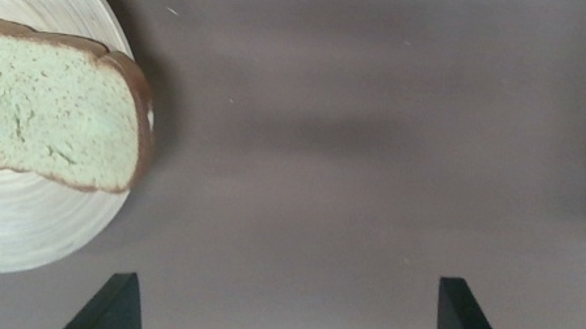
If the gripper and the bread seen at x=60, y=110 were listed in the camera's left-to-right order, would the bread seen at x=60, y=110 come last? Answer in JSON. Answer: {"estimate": "no"}
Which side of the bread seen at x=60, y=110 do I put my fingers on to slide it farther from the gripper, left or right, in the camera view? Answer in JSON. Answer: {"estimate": "right"}
